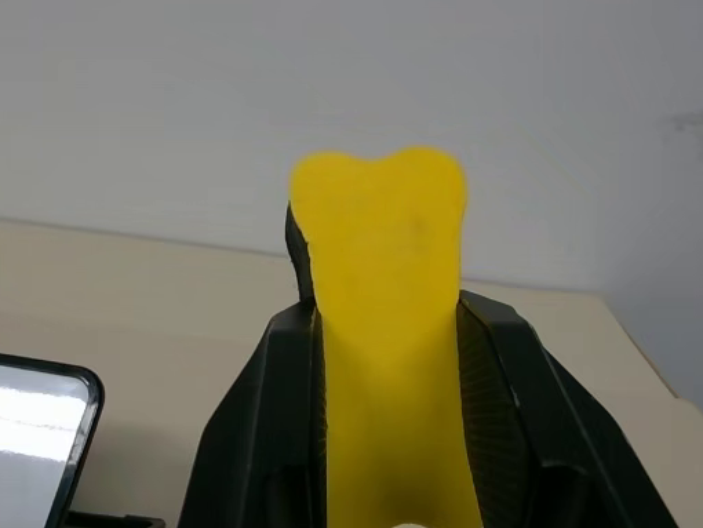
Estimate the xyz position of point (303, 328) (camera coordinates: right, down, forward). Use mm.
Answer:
(-7, 10, 84)

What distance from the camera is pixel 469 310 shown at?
91mm

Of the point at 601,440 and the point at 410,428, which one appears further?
the point at 410,428

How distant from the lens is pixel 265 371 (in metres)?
0.073

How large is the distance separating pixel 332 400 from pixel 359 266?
23 mm

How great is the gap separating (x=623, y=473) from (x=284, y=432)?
0.039m

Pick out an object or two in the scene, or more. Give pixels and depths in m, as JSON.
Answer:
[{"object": "yellow eraser", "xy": [390, 335], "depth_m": 0.094}]

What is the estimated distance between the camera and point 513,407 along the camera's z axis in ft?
0.221

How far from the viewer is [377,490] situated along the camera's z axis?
0.093 metres

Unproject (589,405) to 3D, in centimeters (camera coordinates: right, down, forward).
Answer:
(2.9, 1.7, 6.8)

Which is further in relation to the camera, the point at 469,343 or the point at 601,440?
the point at 469,343

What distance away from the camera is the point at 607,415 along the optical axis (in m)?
0.067

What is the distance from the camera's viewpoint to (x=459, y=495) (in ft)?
0.308

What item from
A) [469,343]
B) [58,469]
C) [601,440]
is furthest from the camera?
[58,469]

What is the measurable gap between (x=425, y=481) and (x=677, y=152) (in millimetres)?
657

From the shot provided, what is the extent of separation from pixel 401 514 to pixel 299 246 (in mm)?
51

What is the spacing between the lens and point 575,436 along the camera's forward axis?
6.4cm

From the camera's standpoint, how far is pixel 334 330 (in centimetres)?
9.4
